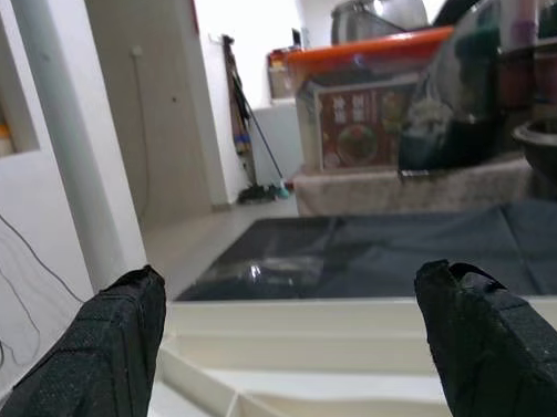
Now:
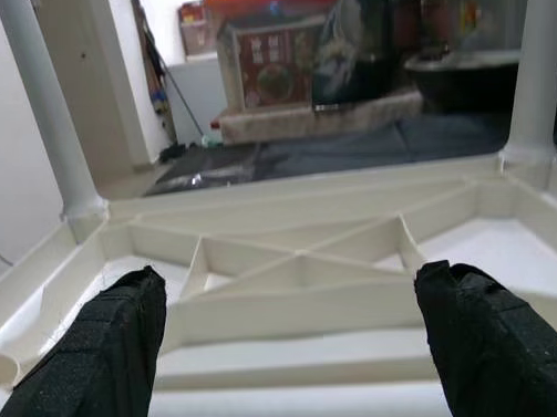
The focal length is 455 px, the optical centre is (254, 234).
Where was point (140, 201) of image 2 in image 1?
[179, 307]
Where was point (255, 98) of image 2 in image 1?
[334, 159]
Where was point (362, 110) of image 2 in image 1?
[457, 178]
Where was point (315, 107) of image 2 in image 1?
[401, 172]
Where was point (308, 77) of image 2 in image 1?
[395, 140]
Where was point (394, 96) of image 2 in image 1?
[497, 164]
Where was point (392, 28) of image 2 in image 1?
[497, 87]
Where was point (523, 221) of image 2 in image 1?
out of view
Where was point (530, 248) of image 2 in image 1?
out of view
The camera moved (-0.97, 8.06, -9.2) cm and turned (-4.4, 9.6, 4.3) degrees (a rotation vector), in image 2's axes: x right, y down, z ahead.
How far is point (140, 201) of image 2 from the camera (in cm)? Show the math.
In image 1: (179, 307)
Lens distortion: small
Without the rotation = (179, 307) rotated by (4.4, -9.6, -4.3) degrees = (104, 282)
Parallax in y = 282 - 201 = 81 px
Pixels from centre = 282 - 234 = 48 px
Depth = (focal length * move down - pixels from centre * move ahead) / parallax = (455 * 8.06 - 48 * (-9.2)) / 81 = (3667.3 - (-441.6)) / 81 = 4108.9 / 81 = 50.7 cm
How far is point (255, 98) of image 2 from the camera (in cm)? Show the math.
In image 1: (334, 159)
Lens distortion: small
Without the rotation = (334, 159) rotated by (4.4, -9.6, -4.3) degrees = (250, 121)
Parallax in y = 121 - 98 = 23 px
Pixels from centre = 121 - 234 = -113 px
Depth = (focal length * move down - pixels from centre * move ahead) / parallax = (455 * 8.06 - (-113) * (-9.2)) / 23 = (3667.3 - 1039.6) / 23 = 2627.7 / 23 = 114.2 cm
